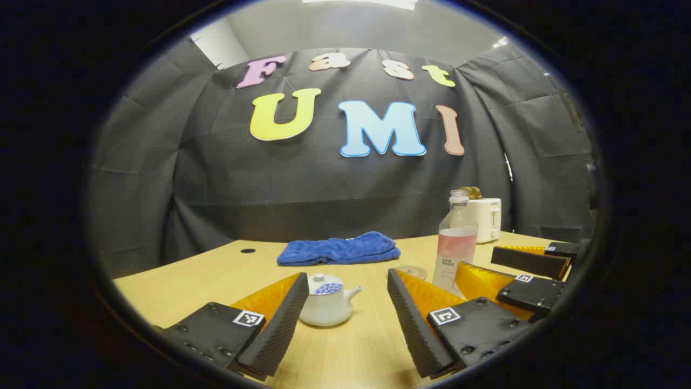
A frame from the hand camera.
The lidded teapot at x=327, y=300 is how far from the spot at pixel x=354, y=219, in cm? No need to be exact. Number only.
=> 52
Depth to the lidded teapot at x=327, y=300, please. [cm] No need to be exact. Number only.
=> 18
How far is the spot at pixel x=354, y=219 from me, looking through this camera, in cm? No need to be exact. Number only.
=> 69
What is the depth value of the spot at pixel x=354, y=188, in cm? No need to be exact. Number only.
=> 69
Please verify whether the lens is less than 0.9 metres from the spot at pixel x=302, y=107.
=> yes
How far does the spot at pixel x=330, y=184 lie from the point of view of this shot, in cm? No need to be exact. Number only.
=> 69
